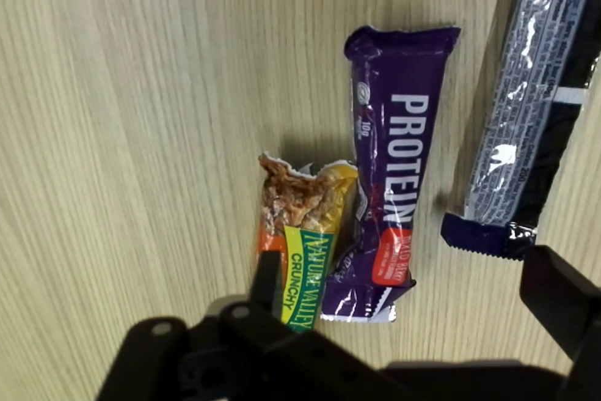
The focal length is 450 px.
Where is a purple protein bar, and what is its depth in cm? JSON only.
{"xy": [397, 58], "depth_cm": 18.2}
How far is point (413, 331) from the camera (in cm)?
27.0
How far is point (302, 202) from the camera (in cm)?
21.5
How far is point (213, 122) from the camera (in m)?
0.227
